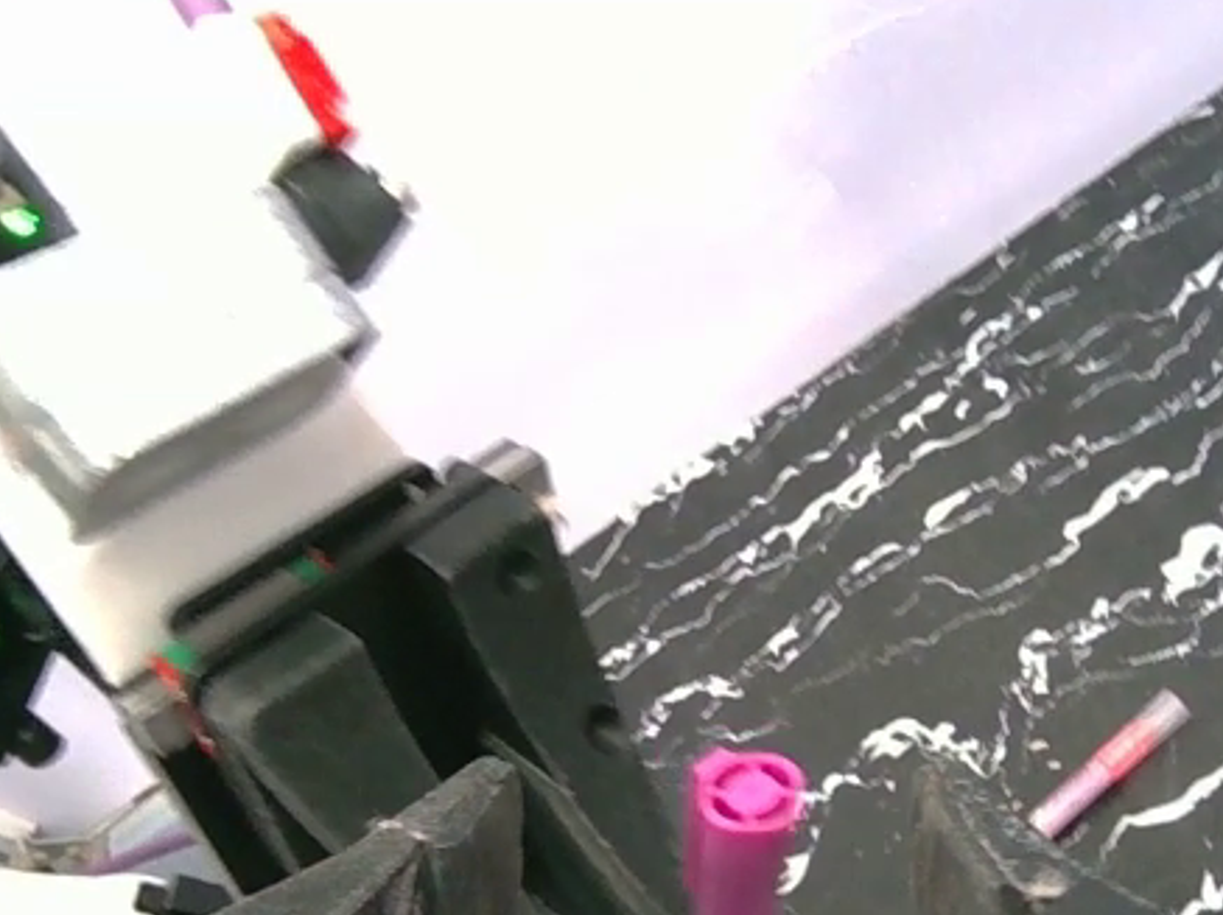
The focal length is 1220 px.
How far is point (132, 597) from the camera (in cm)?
17.5
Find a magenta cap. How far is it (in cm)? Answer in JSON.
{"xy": [743, 782], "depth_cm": 14.2}
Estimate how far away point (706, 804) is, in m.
0.141
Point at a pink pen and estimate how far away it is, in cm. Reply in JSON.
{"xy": [1162, 714], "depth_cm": 46.6}
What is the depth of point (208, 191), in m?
0.145
